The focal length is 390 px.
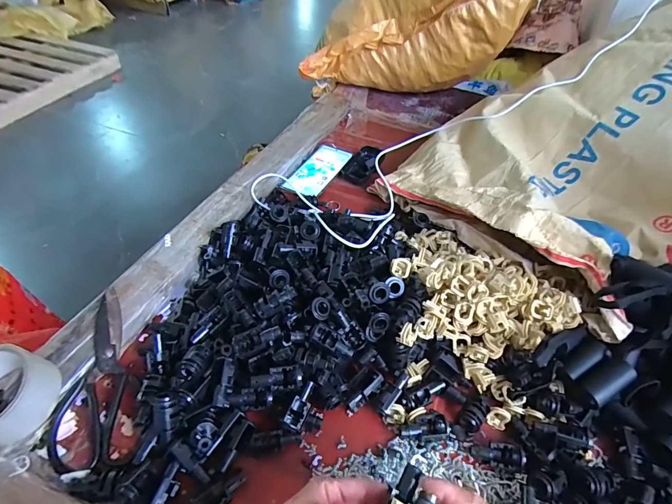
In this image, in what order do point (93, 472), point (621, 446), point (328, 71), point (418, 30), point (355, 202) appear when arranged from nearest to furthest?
point (93, 472), point (621, 446), point (355, 202), point (418, 30), point (328, 71)

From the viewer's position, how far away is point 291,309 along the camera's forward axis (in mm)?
472

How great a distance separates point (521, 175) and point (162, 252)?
1.730ft

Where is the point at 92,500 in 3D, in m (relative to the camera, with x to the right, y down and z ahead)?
(-0.228, 0.232, 0.366)

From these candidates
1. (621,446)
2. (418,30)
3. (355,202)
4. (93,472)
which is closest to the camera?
(93,472)

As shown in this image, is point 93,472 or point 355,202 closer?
point 93,472

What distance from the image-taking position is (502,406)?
0.449 m

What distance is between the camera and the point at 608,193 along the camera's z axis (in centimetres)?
57.9

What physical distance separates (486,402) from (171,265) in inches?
17.63

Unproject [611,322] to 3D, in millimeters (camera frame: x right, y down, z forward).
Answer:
(328, 83, 450)

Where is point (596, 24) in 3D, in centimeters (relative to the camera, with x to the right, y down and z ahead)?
(67.3, -58.7, 97.7)

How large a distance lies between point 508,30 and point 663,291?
596 mm

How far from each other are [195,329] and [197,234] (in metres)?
0.173

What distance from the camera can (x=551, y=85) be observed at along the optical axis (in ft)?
2.167

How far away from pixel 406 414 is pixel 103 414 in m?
0.334

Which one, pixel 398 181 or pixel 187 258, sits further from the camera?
pixel 398 181

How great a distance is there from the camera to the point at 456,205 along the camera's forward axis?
56.1 cm

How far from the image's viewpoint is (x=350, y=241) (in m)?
0.542

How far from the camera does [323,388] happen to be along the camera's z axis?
432mm

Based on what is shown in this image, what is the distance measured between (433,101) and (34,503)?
1.032 m

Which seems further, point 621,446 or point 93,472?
point 621,446

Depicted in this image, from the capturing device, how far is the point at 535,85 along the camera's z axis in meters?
0.682

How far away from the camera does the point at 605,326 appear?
462 millimetres
